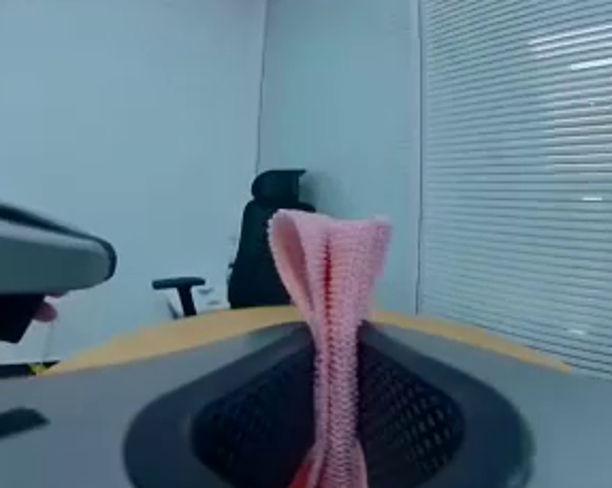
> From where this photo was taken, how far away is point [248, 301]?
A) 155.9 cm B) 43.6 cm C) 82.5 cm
A)
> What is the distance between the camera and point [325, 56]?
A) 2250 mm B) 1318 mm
B)
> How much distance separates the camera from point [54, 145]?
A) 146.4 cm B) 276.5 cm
A)
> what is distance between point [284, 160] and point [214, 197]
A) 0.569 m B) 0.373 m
A)
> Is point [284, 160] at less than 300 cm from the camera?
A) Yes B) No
A)
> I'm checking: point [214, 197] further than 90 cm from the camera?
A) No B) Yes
B)
